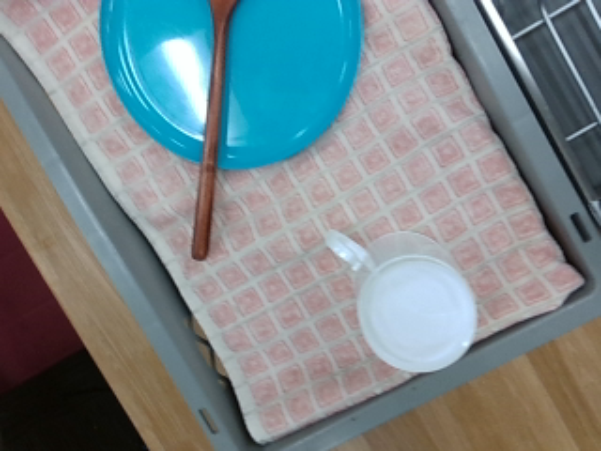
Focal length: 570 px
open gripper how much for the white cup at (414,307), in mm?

61 millimeters wide.

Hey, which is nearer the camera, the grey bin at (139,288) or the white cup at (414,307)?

The white cup sits closer.

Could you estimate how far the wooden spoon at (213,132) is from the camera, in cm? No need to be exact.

The depth is 39 centimeters.

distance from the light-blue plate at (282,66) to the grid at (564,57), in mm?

The distance is about 214 millimeters.

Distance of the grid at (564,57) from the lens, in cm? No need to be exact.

The grid at (564,57) sits about 43 centimeters away.

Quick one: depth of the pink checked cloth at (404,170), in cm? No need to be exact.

The camera is 39 centimeters from the pink checked cloth at (404,170).

